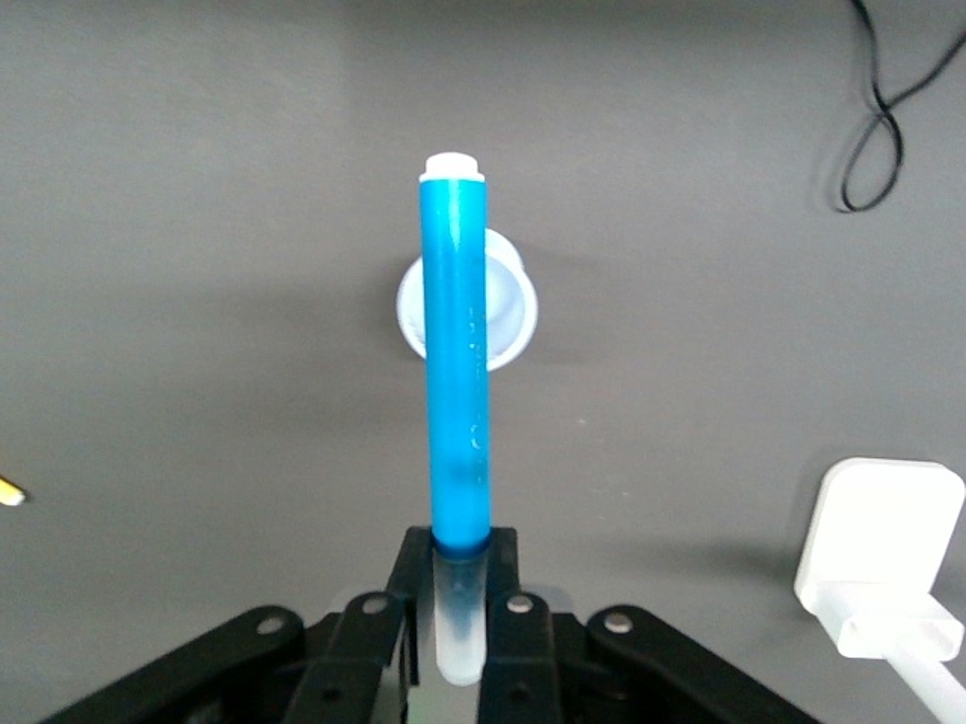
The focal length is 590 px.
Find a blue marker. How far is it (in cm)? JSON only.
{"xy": [450, 184], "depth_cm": 12.9}
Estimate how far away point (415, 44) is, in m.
0.430
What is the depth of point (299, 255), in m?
0.486
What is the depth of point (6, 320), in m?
0.516
